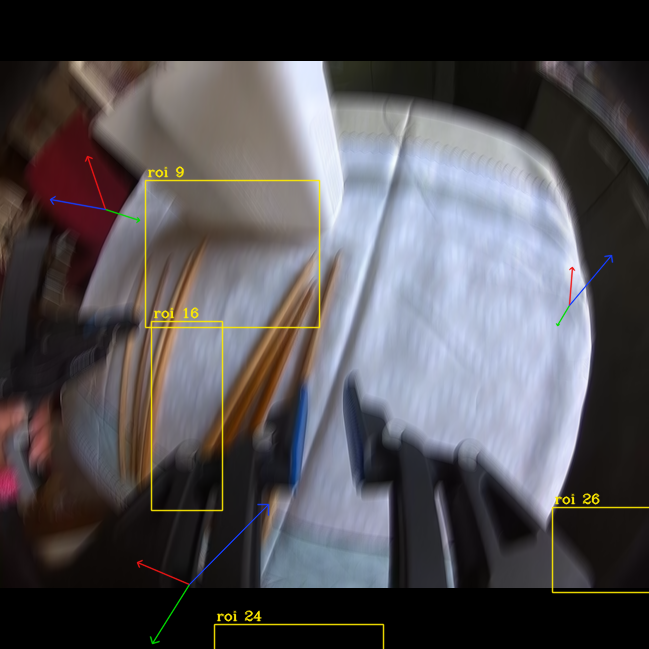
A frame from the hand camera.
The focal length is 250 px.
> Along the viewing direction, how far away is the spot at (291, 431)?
3.2 inches.
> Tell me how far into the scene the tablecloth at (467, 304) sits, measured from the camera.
6.0 inches.
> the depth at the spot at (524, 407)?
5.0 inches.
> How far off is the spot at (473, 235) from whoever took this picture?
6.3 inches.
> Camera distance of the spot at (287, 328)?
6.7 inches.
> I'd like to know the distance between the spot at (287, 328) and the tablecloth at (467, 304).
5.0 inches.
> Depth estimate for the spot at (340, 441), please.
5.9 inches.
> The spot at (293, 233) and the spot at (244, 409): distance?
5.4 inches.
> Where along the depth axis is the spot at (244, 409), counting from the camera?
6.4 inches.
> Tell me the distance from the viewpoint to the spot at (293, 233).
7.3 inches.
